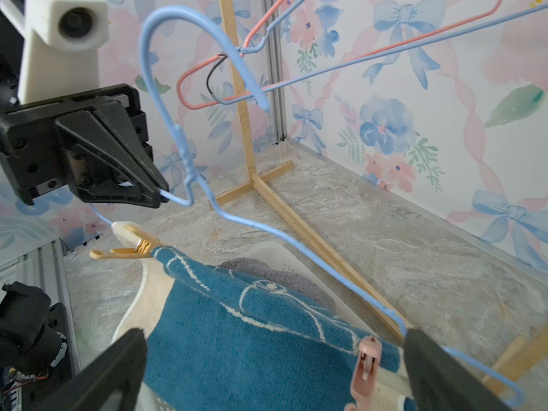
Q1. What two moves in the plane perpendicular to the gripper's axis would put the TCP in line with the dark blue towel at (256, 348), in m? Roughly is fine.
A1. left by 0.02 meters / down by 0.18 meters

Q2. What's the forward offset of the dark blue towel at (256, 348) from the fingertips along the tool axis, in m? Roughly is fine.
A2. 0.12 meters

